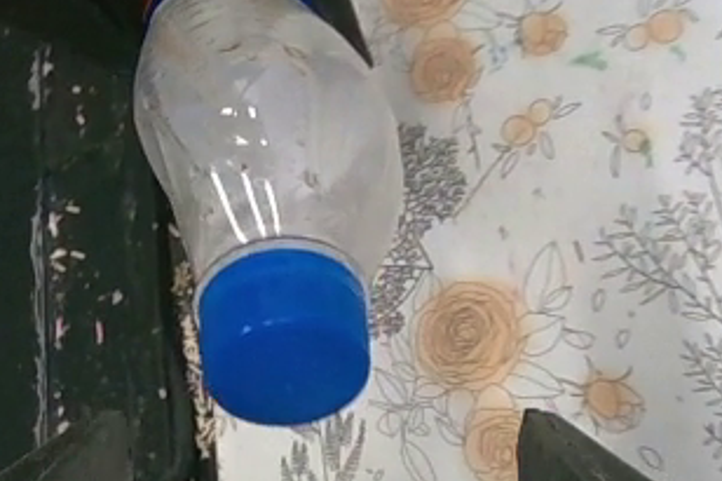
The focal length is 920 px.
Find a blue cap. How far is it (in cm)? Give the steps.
Location: (287, 346)
Edges: (284, 247), (284, 425)
Size in pixels = 425 − 247 = 178 px
Actual size ≈ 3.2 cm
Depth = focal length × actual size / size in pixels = 920 × 3.2 / 178 = 16.5 cm
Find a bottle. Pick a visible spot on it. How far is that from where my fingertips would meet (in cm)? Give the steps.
Where the fingertips would meet: at (322, 434), depth ≈ 14.9 cm
Bottle: at (266, 118), depth ≈ 17.6 cm
Forward = object depth − fingertip depth = 17.6 − 14.9 = 2.7 cm
Right of the fingertips ≈ -1.1 cm
Down from the fingertips ≈ -5.7 cm
Straight-line distance = √(forward² + right² + down²) = √(2.7² + (-1.1)² + (-5.7)²) = 6.4 cm
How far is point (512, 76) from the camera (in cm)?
34.4
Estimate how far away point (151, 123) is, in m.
0.19
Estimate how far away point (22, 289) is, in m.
0.43
